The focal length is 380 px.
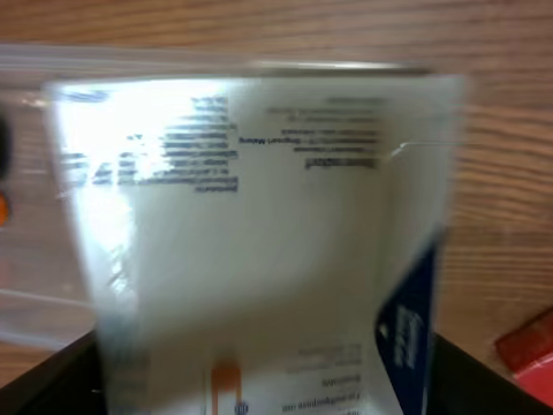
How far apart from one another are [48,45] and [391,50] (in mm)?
222

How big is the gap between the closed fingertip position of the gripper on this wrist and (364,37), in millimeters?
192

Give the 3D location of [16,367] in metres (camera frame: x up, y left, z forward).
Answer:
(-0.134, 0.218, 0.301)

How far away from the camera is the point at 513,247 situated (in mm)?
232

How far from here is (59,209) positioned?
0.266 meters

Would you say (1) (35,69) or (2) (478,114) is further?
(1) (35,69)

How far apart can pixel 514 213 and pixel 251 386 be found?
22.1 cm

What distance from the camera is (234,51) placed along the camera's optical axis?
230mm

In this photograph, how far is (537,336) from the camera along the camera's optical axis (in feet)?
0.743

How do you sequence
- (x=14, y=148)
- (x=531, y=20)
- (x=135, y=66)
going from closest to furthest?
(x=531, y=20), (x=135, y=66), (x=14, y=148)

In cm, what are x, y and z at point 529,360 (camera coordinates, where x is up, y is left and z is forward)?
(-8.7, -14.4, 21.9)

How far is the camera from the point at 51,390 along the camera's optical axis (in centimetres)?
6.3

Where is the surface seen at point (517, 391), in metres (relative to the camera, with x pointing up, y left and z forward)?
(-0.030, -0.039, 0.062)

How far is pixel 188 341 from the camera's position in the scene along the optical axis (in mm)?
63

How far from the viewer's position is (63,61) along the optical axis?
0.801 ft

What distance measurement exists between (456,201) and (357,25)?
12.0 cm

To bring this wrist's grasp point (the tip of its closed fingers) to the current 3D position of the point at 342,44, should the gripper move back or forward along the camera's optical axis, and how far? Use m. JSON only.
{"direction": "forward", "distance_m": 0.127}

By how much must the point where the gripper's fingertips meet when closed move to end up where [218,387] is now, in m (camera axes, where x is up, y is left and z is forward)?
(0.003, 0.005, -0.031)

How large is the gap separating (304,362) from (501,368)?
0.795 feet

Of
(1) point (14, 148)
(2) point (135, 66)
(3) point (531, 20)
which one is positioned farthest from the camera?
(1) point (14, 148)

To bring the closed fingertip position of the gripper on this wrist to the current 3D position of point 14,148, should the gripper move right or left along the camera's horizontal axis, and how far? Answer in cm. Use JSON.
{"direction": "left", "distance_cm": 18.6}

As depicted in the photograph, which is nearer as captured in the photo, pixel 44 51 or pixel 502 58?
pixel 502 58

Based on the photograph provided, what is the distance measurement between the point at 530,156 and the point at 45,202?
321 mm

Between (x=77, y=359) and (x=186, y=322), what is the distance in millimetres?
27

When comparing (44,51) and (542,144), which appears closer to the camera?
(542,144)

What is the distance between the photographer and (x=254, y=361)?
6.5 cm

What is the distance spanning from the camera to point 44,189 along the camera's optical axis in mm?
265
